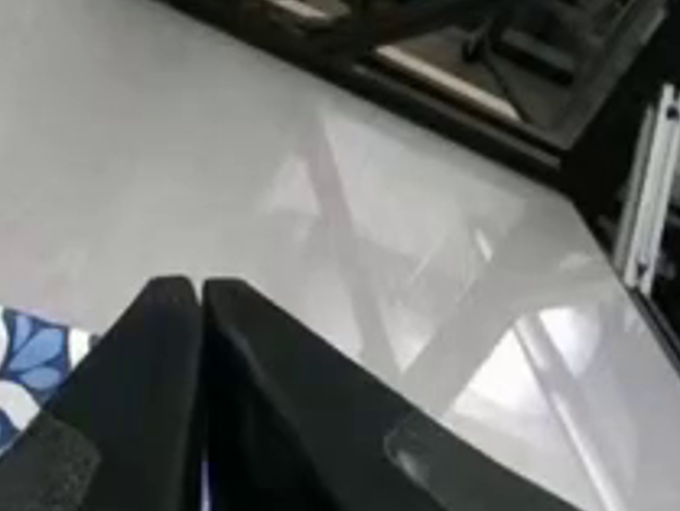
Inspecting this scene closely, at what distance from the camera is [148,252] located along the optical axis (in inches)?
17.23

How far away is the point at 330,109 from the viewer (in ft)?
2.462

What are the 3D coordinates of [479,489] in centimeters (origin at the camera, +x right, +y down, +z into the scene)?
(0.8, 1.4, 6.9)

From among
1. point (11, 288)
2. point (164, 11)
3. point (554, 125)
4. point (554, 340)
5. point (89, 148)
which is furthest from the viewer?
point (554, 125)

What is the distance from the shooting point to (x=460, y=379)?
0.500 metres

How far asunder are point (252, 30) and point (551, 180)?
26.2 cm

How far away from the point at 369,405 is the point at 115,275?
0.339 m

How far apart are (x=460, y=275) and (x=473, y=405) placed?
14.0 centimetres

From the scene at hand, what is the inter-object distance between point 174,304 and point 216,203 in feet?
1.391

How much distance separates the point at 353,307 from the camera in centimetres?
50.1

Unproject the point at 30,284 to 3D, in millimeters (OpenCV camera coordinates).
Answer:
(-111, 11, 370)

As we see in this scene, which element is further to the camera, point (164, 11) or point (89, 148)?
point (164, 11)

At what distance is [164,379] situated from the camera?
81 millimetres

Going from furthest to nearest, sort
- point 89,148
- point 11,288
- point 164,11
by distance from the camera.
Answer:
point 164,11
point 89,148
point 11,288

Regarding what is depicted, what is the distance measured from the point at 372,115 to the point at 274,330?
27.65 inches

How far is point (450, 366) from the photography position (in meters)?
0.508

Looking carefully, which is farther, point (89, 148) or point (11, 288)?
point (89, 148)

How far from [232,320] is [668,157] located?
2.497 feet

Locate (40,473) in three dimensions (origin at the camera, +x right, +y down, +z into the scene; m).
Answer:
(-0.019, 0.014, 0.066)

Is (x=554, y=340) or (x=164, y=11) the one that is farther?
(x=164, y=11)

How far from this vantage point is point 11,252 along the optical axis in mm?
380

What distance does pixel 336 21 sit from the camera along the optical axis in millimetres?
792

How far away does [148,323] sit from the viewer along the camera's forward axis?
9.2 cm
